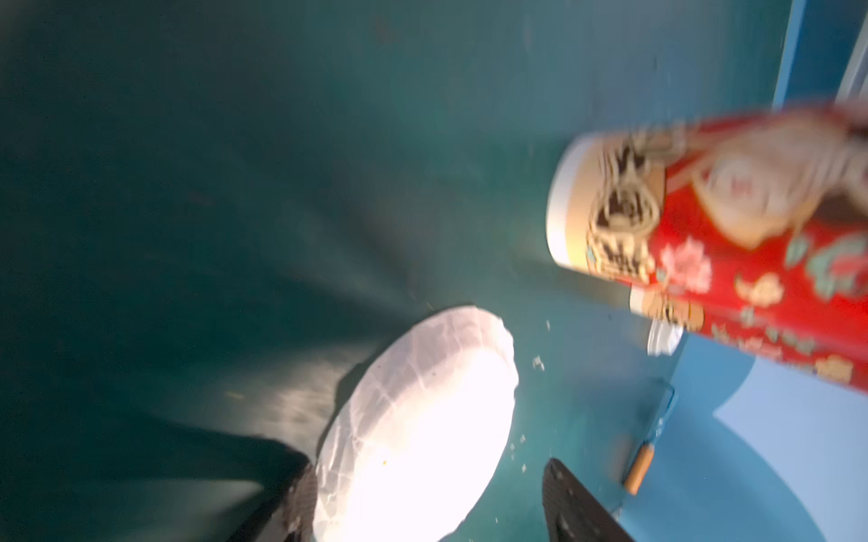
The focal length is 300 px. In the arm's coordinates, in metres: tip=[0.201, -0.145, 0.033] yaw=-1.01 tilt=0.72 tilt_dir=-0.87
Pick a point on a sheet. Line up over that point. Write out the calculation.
Sheet: at (418, 422)
Going straight down, the gripper lands at: (398, 432)
Offset right in the image ≈ 0.009 m
Offset up in the image ≈ -0.001 m
Image right, in the arm's axes = (cos(yaw), sin(yaw)) = (cos(-1.01), sin(-1.01)) = (0.532, -0.847)
Image up, in the arm's axes = (-sin(yaw), cos(yaw)) = (0.847, 0.532)
Move = offset right × image right + offset up × image up = 0.009 × (0.532, -0.847) + (-0.001) × (0.847, 0.532) = (0.004, -0.008) m
Target = tip + move = (0.201, -0.145) + (0.004, -0.008) = (0.205, -0.153) m
Length of the move = √(0.004² + (-0.008)²) = 0.009 m
Lined up before moving (within 0.02 m)? 0.009 < 0.02, so yes
